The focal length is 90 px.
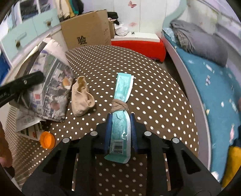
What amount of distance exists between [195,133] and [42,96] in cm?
24.6

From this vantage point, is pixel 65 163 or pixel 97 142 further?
pixel 97 142

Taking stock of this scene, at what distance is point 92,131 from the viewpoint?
0.078m

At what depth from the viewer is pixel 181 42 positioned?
2.501 feet

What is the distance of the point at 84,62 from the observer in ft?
0.759

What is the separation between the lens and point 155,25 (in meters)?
1.137

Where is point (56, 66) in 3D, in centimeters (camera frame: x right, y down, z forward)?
(-11.5, -4.6, 13.0)

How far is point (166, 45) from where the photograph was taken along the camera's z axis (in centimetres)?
113.7

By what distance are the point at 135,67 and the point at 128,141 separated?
0.154 metres

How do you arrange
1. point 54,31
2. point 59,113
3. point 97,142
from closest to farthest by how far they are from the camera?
point 97,142
point 59,113
point 54,31

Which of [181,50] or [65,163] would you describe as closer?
[65,163]

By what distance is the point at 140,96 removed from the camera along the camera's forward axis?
0.496 ft

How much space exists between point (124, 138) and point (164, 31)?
160.6 cm

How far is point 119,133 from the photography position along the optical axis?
0.322 ft

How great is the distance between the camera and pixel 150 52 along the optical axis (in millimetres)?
1200

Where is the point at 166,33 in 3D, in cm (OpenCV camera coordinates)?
(69.8, -90.0, 107.2)
